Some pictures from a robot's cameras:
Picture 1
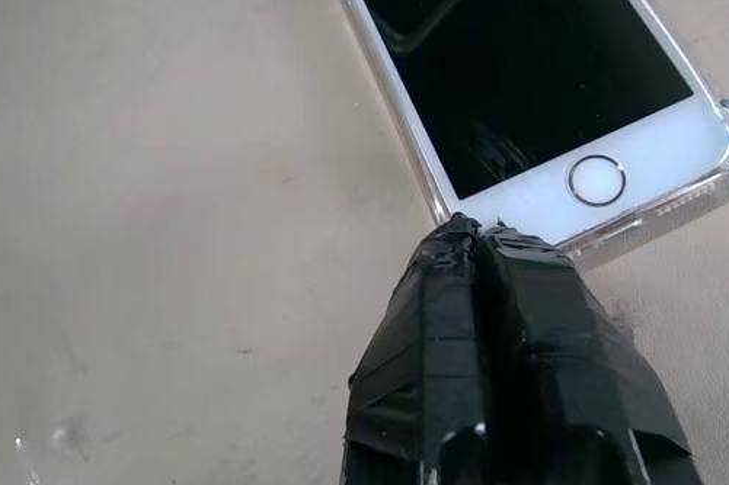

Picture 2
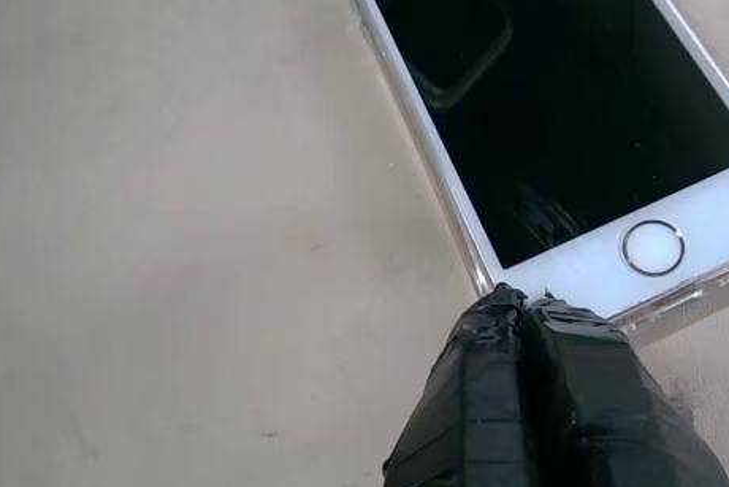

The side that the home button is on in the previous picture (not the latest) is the right.
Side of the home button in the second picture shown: right.
